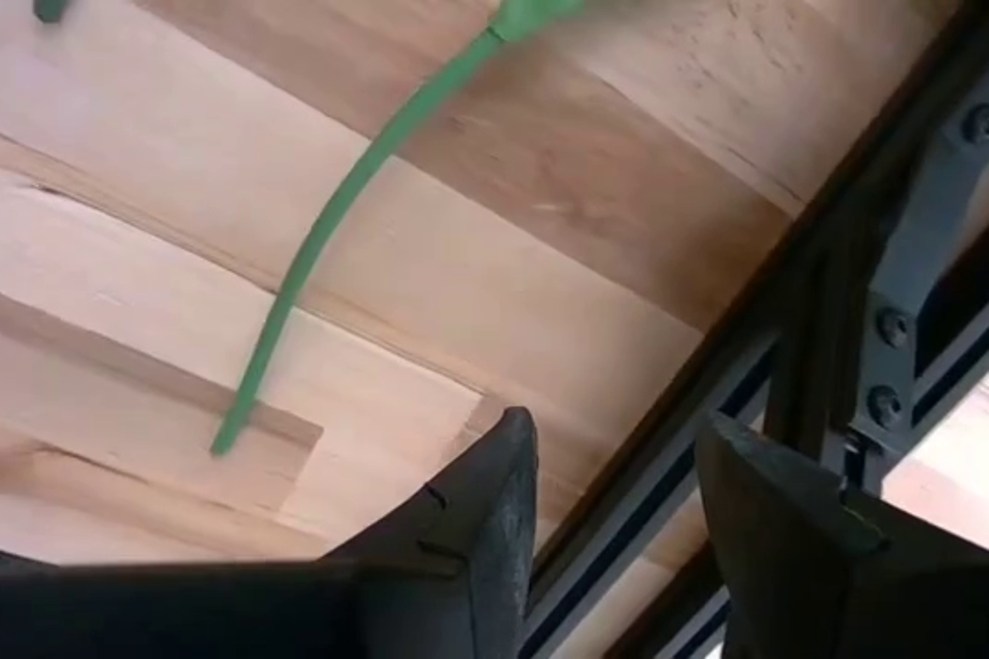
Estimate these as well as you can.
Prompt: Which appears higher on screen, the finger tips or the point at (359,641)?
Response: the finger tips

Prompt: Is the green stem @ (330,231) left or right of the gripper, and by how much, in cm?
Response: left: 7.6 cm

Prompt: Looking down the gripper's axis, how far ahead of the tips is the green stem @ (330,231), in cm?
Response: 6.4 cm

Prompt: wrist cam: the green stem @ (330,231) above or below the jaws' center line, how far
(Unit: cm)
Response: up: 2.4 cm

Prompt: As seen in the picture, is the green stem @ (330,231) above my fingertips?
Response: yes

